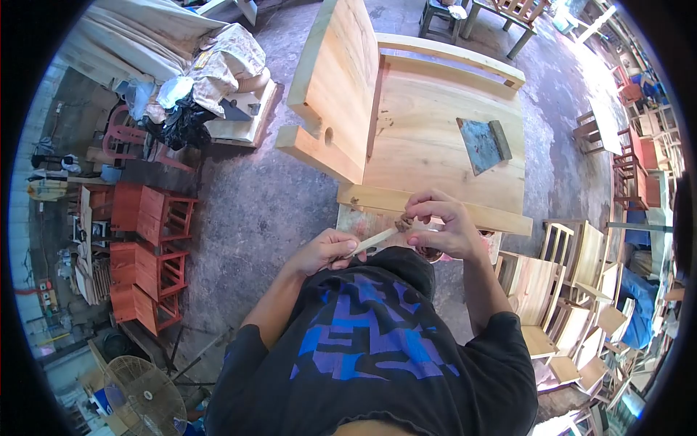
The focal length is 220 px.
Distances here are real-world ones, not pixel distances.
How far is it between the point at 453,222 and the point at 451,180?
0.203 metres

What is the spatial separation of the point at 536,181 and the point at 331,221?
1772 millimetres

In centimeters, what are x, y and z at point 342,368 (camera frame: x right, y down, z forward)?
(-1.1, 17.0, 23.3)

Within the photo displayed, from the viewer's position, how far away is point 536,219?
1.409 meters

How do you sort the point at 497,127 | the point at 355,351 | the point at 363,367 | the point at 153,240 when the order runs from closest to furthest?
the point at 363,367 < the point at 355,351 < the point at 497,127 < the point at 153,240

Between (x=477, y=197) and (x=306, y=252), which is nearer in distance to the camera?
(x=306, y=252)

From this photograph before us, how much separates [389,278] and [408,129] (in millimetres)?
332

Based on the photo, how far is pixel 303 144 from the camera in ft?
0.716

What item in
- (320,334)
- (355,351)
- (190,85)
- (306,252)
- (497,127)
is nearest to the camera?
(355,351)

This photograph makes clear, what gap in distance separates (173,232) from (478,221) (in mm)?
2555

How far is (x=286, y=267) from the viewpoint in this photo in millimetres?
368

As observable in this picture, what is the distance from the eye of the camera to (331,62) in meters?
0.229

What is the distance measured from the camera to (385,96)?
455 mm

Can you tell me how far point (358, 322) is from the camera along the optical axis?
1.069 feet

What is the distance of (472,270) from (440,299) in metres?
1.332

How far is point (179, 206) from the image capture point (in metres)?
1.846

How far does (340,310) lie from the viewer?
362 millimetres

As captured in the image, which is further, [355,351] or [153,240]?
[153,240]

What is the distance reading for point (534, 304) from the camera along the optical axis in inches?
38.75

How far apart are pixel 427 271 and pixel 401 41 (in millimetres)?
571

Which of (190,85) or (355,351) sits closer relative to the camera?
(355,351)

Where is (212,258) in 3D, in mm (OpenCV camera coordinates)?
(-1264, 269, 1743)

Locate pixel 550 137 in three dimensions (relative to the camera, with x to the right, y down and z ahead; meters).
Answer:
(1.916, -0.877, 1.353)
